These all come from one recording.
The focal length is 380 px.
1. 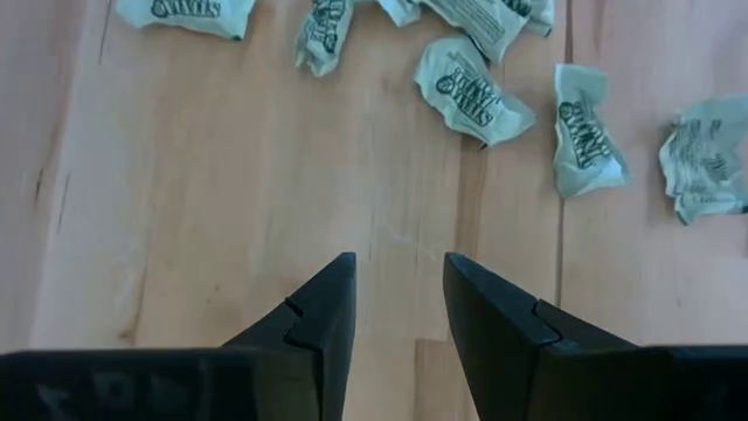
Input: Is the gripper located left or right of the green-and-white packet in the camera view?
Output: left
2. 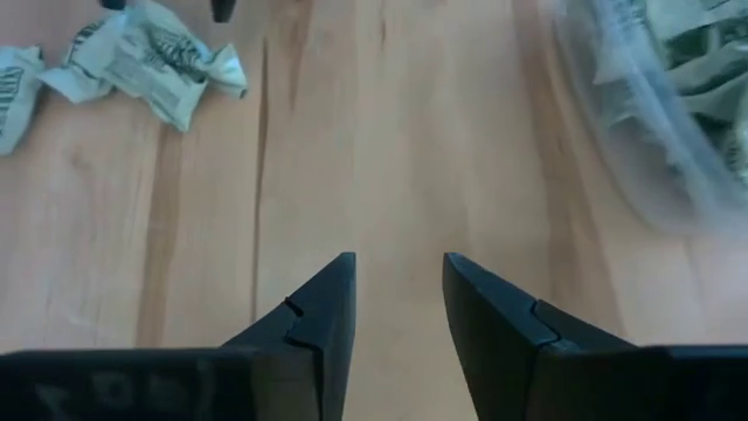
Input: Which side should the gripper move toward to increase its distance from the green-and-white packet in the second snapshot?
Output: right
